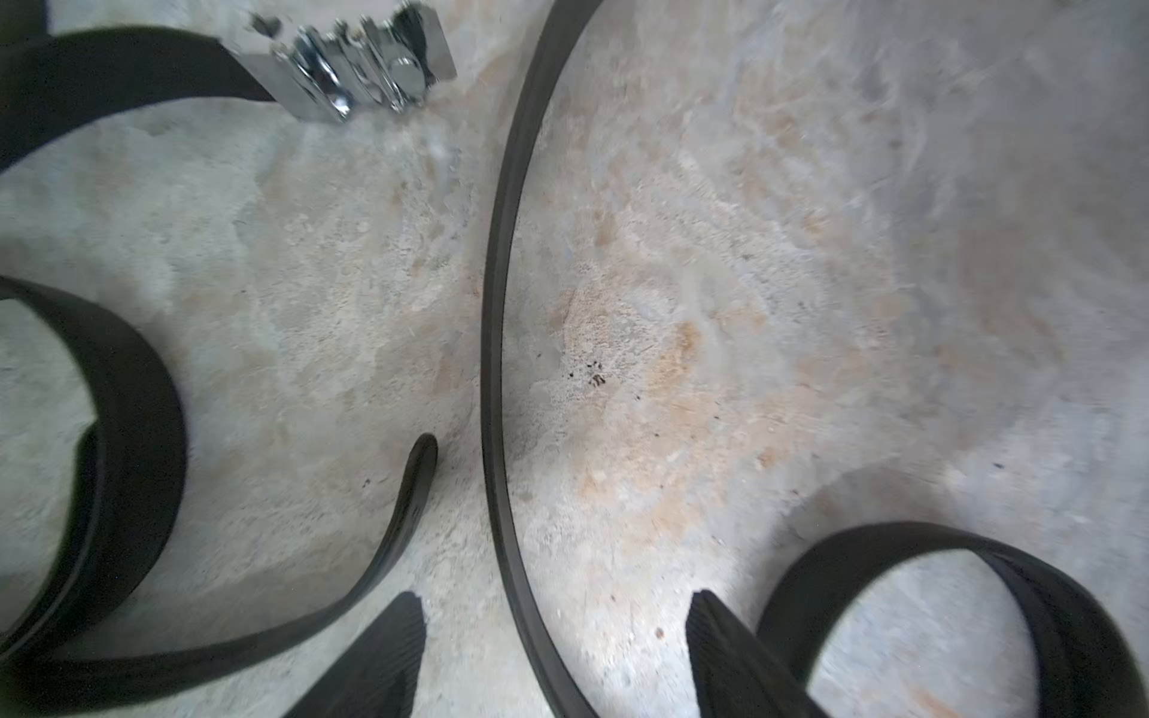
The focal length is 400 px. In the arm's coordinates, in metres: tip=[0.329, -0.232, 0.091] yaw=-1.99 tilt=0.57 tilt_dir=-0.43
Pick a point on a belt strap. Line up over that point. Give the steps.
Belt strap: pixel (495, 310)
Where the gripper would land: (561, 518)
Offset right in the picture ≈ -0.028 m
Offset up in the picture ≈ 0.082 m
Picture right, in the arm's axes = (cos(yaw), sin(yaw)) = (cos(-1.99), sin(-1.99)) = (-0.407, -0.913)
Picture up, in the arm's axes = (-sin(yaw), cos(yaw)) = (0.913, -0.407)
Move = offset right × picture right + offset up × picture up = -0.028 × (-0.407, -0.913) + 0.082 × (0.913, -0.407) = (0.086, -0.008) m
Target = tip + move = (0.329, -0.232) + (0.086, -0.008) = (0.415, -0.240) m
Distance to move = √(0.086² + (-0.008)²) = 0.086 m
Lined up already (within 0.02 m)? 0.086 ≥ 0.02, so no
